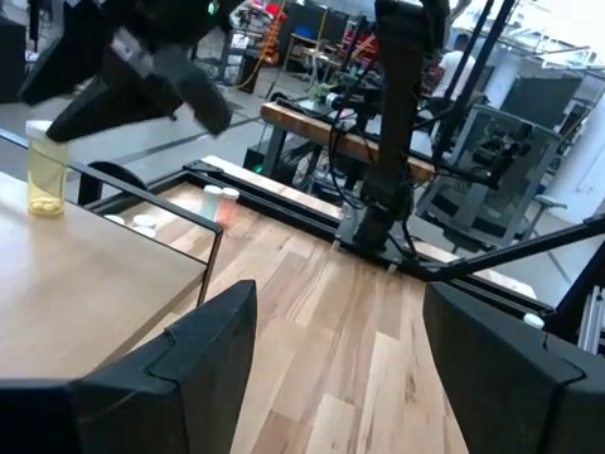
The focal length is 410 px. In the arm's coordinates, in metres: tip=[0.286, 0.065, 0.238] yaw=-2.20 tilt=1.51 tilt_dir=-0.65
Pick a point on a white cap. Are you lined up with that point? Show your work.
White cap: at (38, 129)
Spot straight below the gripper: below the picture
Offset right in the picture ≈ -0.185 m
Offset up in the picture ≈ 0.172 m
Picture right, in the arm's axes = (cos(yaw), sin(yaw)) = (cos(-2.20), sin(-2.20)) = (-0.589, -0.808)
Picture up, in the arm's axes = (-sin(yaw), cos(yaw)) = (0.808, -0.589)
Move = offset right * picture right + offset up * picture up = -0.185 * (-0.589, -0.808) + 0.172 * (0.808, -0.589) = (0.248, 0.048) m
New position = tip + move = (0.286, 0.065) + (0.248, 0.048) = (0.534, 0.113) m
Distance to move = sqrt(0.248^2 + 0.048^2) = 0.253 m
Lined up (within 0.02 m)? 0.253 >= 0.02, so no
